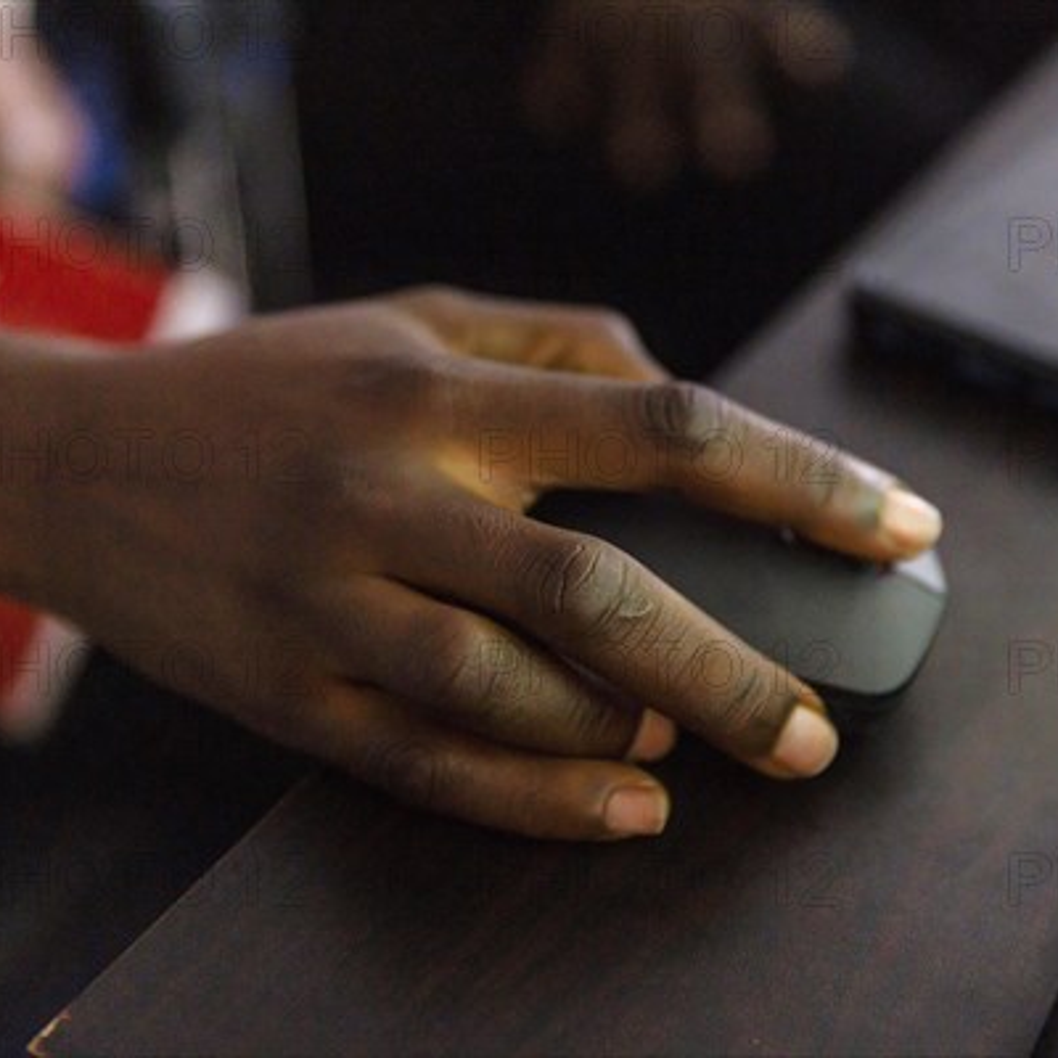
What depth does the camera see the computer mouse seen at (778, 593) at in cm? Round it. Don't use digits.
Fifty-five centimetres
